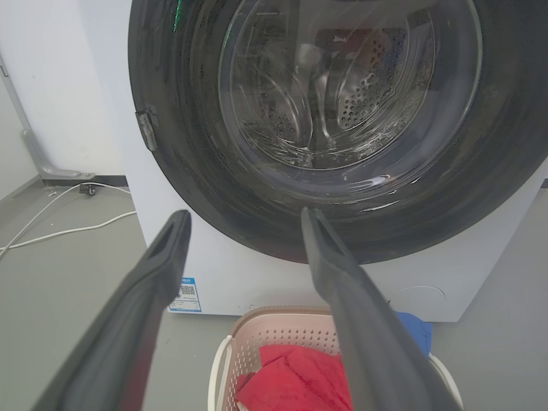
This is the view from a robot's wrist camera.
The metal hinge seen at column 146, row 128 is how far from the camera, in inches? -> Maybe 12.6 in.
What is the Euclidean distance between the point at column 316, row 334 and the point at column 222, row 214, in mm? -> It's about 275 mm.
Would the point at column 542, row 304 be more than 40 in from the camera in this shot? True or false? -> false
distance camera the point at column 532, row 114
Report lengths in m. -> Estimated at 0.307 m.
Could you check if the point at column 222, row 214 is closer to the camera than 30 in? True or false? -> true
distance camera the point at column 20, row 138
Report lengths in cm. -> Approximately 92.6 cm.
